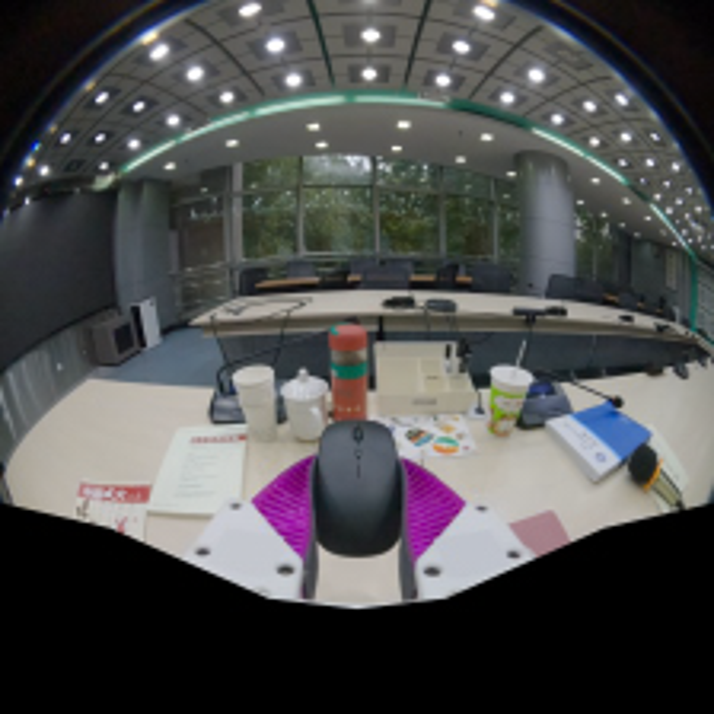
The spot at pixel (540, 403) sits 546 millimetres from the camera.
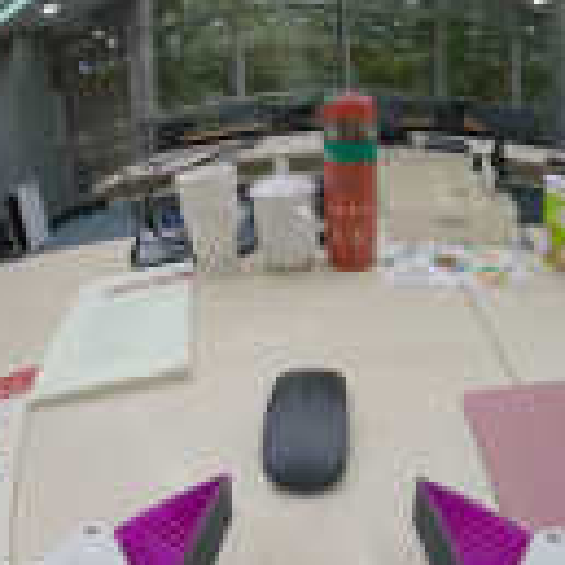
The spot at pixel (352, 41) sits 4421 millimetres from the camera.
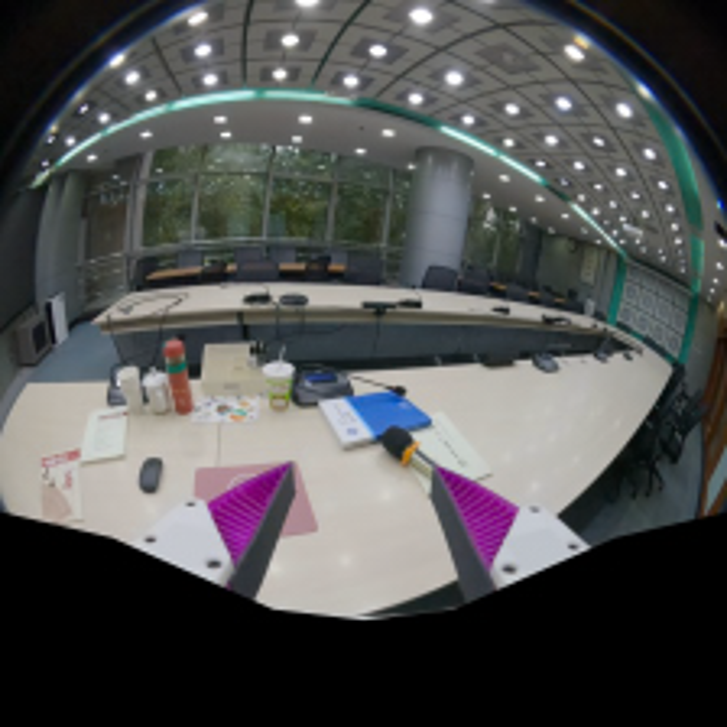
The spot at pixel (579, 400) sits 1122 millimetres from the camera.
